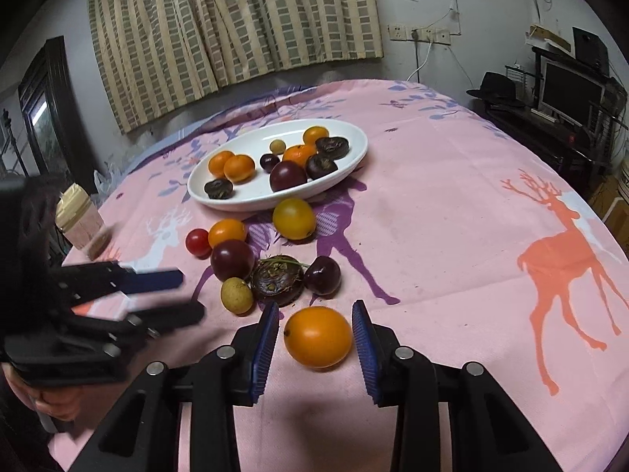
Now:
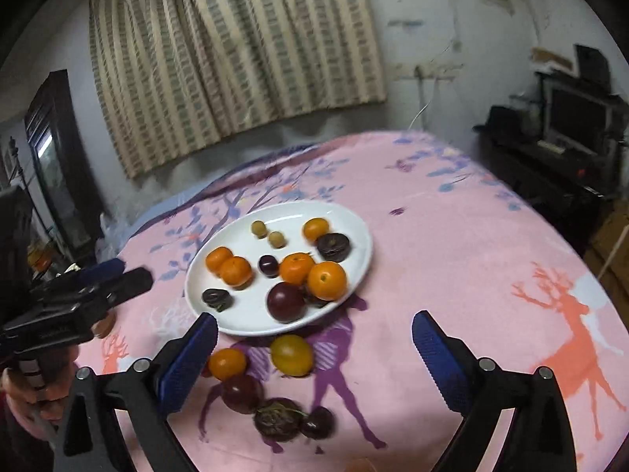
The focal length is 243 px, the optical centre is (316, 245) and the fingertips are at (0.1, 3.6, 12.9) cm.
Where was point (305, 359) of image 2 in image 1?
[308, 217]
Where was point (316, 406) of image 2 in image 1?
[320, 256]
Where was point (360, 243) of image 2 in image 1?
[358, 143]
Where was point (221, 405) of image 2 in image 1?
[216, 283]
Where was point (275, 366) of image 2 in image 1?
[276, 233]
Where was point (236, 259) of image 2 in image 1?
[239, 156]
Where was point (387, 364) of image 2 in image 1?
[390, 228]
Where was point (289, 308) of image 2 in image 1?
[292, 182]
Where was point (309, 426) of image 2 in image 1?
[313, 275]
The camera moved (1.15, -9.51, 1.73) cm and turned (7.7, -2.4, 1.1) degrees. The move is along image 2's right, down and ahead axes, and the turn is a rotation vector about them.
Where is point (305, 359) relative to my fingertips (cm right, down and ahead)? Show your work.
In image 1: (308, 217)
Lens distortion: too large to triangulate
Depth ≈ 19.5 cm
Right of the camera ≈ -0.9 cm
Down from the camera ≈ 9.9 cm
Offset = (right, down, depth) − fingertips = (-0.9, 9.9, 19.5) − (0.1, 3.6, 12.9) = (-1.0, 6.3, 6.6) cm
Between the fingers? no
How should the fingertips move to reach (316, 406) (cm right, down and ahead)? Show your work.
In image 1: (320, 256)
Lens distortion: too large to triangulate
Depth ≈ 17.7 cm
Right of the camera ≈ 0.1 cm
Down from the camera ≈ 13.9 cm
Offset = (right, down, depth) − fingertips = (0.1, 13.9, 17.7) − (0.1, 3.6, 12.9) = (0.0, 10.3, 4.8) cm
Between the fingers? no
